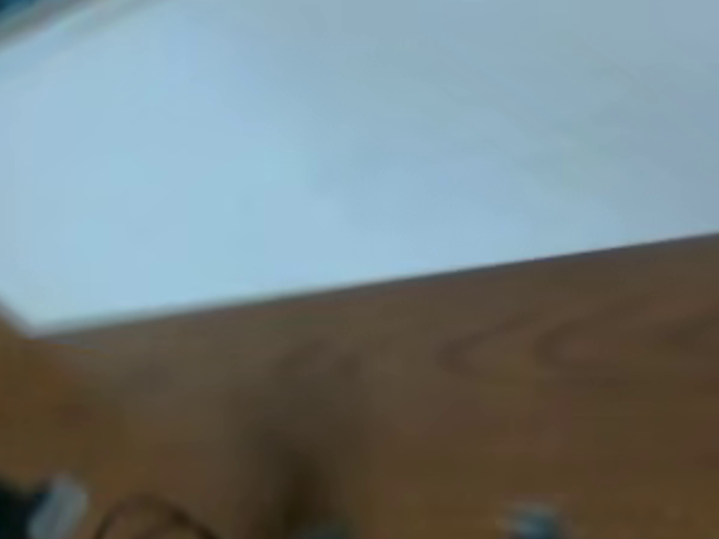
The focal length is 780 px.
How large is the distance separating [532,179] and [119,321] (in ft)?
2.037

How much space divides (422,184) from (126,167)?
309mm

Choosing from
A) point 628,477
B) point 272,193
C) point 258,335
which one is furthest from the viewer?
point 258,335

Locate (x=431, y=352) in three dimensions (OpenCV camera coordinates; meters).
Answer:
(0.069, 0.078, 0.721)

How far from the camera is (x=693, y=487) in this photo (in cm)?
51.1

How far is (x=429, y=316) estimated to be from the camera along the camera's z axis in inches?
29.74

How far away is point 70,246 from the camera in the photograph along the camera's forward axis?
37.54 inches

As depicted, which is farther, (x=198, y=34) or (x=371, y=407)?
(x=371, y=407)

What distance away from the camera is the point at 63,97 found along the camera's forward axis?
76.1cm

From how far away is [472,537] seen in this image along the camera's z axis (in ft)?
1.882

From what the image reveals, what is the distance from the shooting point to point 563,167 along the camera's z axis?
646 mm

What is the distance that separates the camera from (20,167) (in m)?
0.861

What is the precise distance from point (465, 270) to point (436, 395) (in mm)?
145

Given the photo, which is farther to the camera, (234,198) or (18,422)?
(18,422)

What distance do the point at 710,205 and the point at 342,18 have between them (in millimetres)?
332

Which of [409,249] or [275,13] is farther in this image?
[409,249]

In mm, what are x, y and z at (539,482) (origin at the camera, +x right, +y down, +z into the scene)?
(137, 161, 575)

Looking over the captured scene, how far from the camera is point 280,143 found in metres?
0.722

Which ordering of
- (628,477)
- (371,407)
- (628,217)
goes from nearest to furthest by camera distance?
(628,477) < (628,217) < (371,407)

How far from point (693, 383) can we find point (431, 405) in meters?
0.222

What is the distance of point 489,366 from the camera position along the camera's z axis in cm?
67.5

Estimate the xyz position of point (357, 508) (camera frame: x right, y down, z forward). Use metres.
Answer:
(-0.001, 0.201, 0.647)

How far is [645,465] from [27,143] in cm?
67.3
